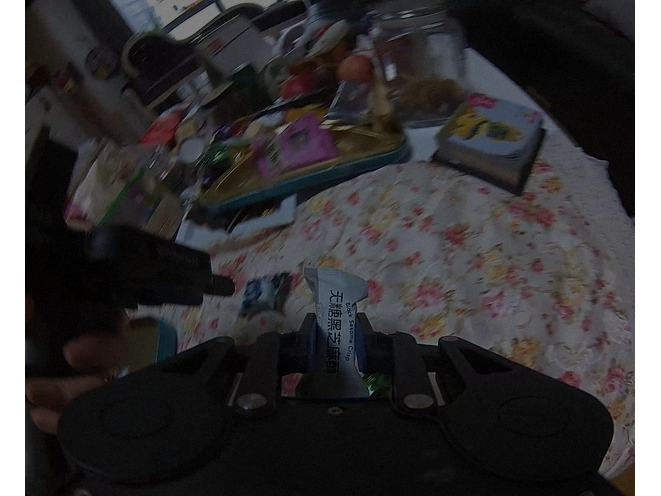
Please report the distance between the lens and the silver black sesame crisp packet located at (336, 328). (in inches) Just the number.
4.8
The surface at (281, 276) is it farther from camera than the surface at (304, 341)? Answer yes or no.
Yes
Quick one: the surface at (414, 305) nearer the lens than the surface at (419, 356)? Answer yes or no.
No
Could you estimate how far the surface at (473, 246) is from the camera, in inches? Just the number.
10.6
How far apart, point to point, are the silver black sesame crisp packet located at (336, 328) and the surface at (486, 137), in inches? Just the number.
11.7
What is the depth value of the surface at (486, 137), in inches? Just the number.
11.3
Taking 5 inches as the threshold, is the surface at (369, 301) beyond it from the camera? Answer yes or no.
Yes
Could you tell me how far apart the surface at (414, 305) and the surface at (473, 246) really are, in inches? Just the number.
3.5
